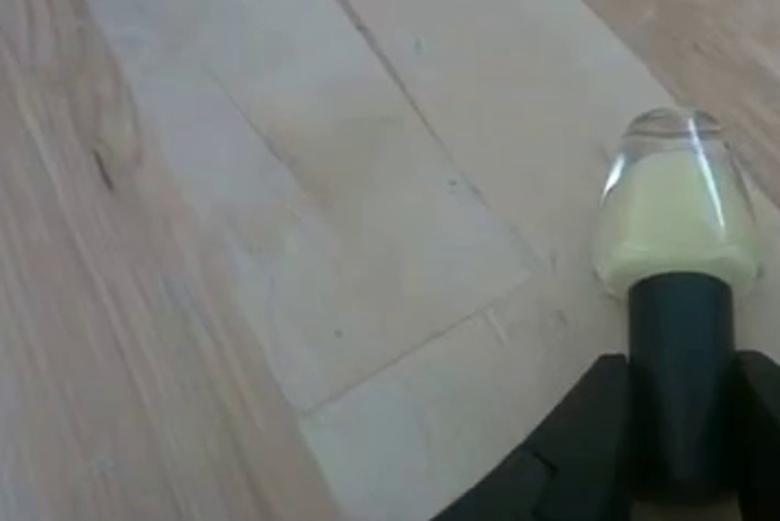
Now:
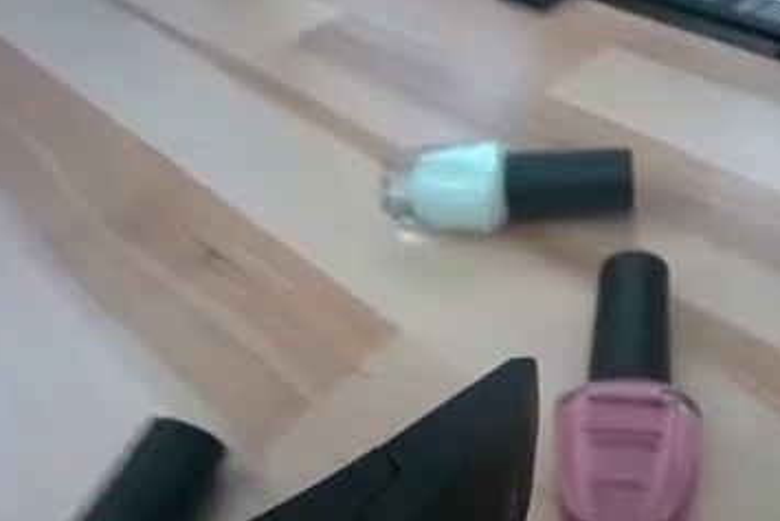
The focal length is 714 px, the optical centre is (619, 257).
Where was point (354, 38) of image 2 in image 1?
out of view
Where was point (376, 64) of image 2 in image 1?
out of view
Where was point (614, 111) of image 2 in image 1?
out of view
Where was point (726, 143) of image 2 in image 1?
out of view
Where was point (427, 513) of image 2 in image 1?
on the gripper
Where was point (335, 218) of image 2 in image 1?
out of view
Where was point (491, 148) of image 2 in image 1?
out of view
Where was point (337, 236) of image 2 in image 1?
out of view
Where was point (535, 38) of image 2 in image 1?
out of view
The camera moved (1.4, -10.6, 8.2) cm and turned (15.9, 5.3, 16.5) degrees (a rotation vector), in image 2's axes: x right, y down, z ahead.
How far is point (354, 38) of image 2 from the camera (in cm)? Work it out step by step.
Match in image 1: out of view, so can't triangulate
Depth ≈ 25.3 cm
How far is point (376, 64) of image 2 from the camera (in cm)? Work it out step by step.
Match in image 1: out of view, so can't triangulate
Depth ≈ 23.9 cm
